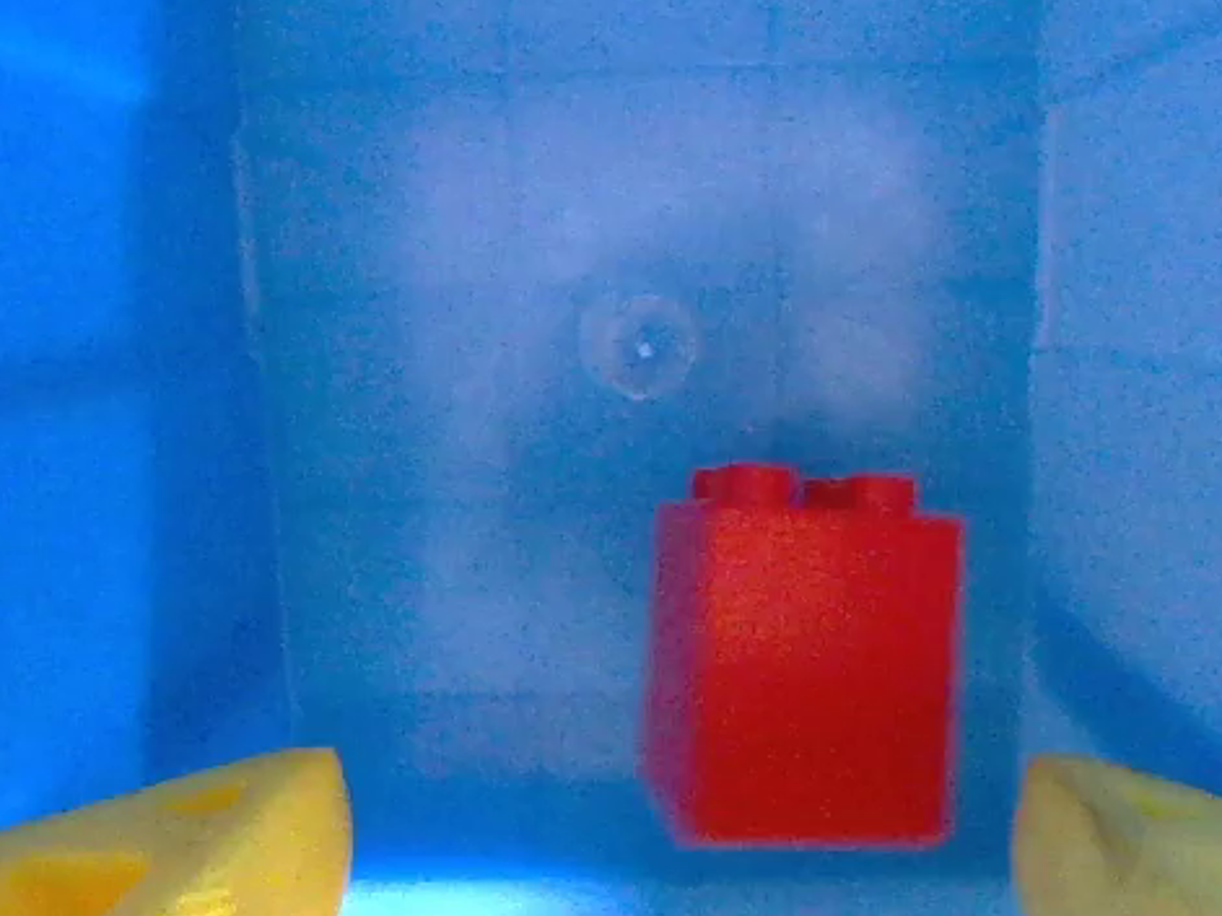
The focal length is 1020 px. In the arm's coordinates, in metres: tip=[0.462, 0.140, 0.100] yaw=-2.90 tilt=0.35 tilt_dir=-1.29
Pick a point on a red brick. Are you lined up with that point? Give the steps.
Red brick: pixel (805, 657)
Going straight down, the gripper lands at: (687, 671)
Error right in the picture: about 0.015 m
Error up in the picture: about 0.002 m
Picture right, in the arm's axes = (cos(yaw), sin(yaw)) = (cos(-2.90), sin(-2.90)) = (-0.971, -0.239)
Picture up, in the arm's axes = (-sin(yaw), cos(yaw)) = (0.239, -0.971)
Move = error right * picture right + error up * picture up = 0.015 * (-0.971, -0.239) + 0.002 * (0.239, -0.971) = (-0.014, -0.006) m
New position = tip + move = (0.462, 0.140) + (-0.014, -0.006) = (0.448, 0.134) m
Distance to move = sqrt((-0.014)^2 + (-0.006)^2) = 0.015 m
Lined up (within 0.02 m)? 0.015 < 0.02, so yes
